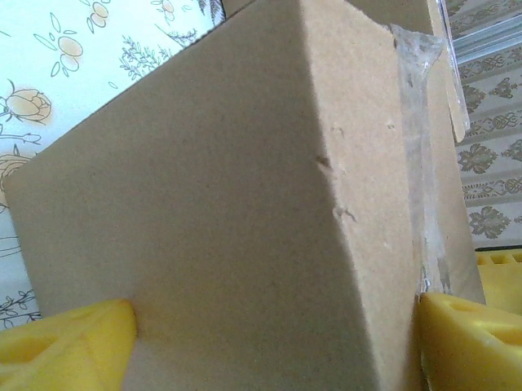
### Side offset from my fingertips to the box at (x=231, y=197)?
left 0.9 cm

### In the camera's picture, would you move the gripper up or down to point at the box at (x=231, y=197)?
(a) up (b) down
(a) up

